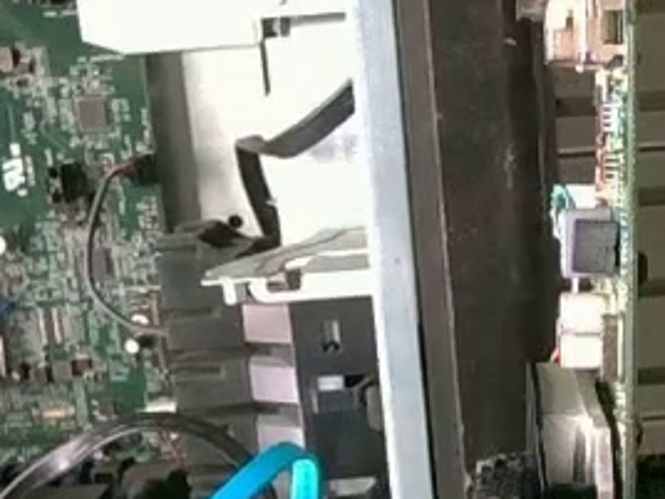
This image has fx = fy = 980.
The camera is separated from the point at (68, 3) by 39.1 centimetres.
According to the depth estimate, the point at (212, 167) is 41.1 centimetres from the camera.
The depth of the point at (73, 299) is 41.6 centimetres.
